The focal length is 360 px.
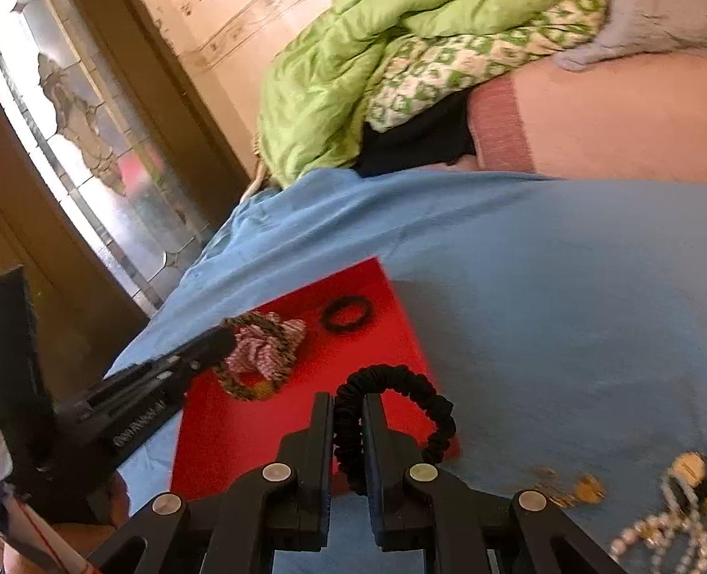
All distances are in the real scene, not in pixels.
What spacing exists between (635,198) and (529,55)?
0.27 meters

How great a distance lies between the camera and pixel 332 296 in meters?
0.41

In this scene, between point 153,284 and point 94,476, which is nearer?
point 94,476

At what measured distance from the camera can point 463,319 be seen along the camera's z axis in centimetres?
32.2

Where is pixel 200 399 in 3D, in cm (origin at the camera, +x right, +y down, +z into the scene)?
(-16.6, 12.1, 34.6)

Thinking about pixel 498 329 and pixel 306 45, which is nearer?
pixel 498 329

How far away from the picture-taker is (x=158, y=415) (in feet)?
0.45

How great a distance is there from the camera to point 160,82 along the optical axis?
0.91 metres

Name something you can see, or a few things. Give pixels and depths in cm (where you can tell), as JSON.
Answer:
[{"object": "pearl bracelet", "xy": [667, 554]}, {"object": "watch", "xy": [696, 476]}, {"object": "black scrunchie", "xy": [395, 403]}, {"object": "red tray", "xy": [233, 438], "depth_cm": 30.4}, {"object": "checked pink scrunchie", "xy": [265, 347], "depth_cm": 35.6}, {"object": "thin black hair tie", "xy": [347, 314]}]

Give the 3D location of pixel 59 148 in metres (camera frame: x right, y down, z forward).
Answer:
(-0.829, -0.416, 0.692)

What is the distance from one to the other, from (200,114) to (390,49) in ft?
2.49

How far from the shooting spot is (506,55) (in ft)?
1.40

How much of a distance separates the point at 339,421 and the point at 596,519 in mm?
178

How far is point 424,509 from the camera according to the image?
66 millimetres

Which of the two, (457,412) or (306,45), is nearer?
(457,412)

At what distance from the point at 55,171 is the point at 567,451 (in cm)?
118.5

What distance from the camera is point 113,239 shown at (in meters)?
0.86

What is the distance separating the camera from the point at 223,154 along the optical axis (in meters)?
1.12
